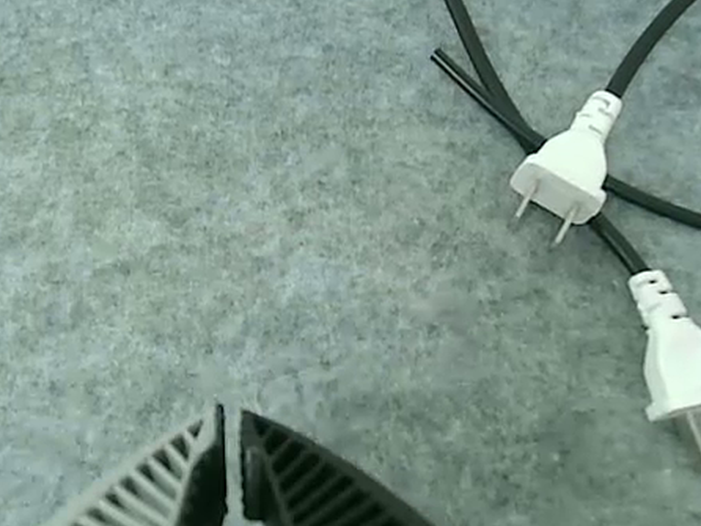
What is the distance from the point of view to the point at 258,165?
22.0 cm

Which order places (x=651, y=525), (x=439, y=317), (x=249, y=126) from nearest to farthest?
(x=651, y=525) → (x=439, y=317) → (x=249, y=126)

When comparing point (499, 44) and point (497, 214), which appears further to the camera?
point (499, 44)

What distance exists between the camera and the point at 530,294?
0.202 metres

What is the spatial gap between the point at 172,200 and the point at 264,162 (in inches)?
1.21

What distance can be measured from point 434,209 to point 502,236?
0.069 ft

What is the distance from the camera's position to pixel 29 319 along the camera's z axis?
19.4 cm

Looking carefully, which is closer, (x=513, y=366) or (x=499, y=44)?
(x=513, y=366)

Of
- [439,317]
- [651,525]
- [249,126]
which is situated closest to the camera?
[651,525]

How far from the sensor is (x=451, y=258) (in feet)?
0.679

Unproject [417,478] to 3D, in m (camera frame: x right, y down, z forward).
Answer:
(0.017, 0.054, 0.177)

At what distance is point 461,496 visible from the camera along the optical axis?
176 millimetres

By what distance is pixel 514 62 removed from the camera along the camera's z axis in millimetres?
241

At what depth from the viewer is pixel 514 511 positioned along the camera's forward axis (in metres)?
0.175

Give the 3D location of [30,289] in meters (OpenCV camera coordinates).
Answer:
(-0.091, 0.008, 0.198)

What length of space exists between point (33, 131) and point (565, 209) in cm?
16.4

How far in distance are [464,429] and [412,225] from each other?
6.2cm

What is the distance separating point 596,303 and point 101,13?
187mm

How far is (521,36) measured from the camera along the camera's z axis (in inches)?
9.67

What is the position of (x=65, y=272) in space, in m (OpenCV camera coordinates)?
(-0.082, 0.003, 0.201)

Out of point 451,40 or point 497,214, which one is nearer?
point 497,214

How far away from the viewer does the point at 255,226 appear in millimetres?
210

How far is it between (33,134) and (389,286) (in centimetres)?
12.3
